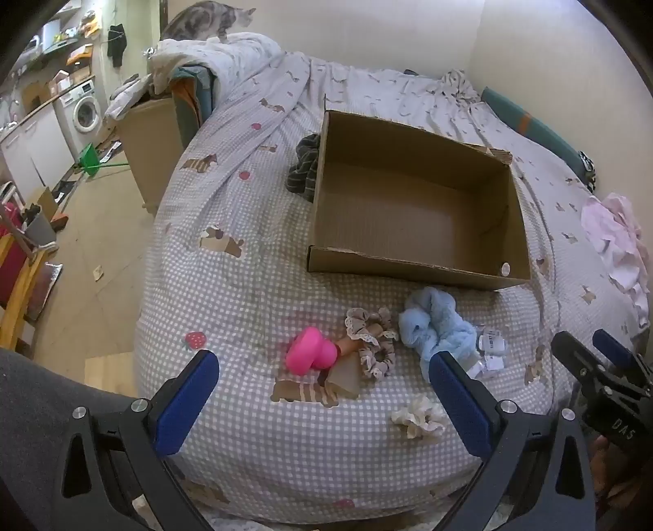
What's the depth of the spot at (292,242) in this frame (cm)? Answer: 32.3 centimetres
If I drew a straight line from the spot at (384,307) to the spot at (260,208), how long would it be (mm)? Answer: 227 millimetres
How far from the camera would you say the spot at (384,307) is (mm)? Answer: 269 millimetres
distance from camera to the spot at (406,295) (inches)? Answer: 11.1 inches
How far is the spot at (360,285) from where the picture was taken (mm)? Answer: 282 millimetres
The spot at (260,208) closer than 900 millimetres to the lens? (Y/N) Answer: Y
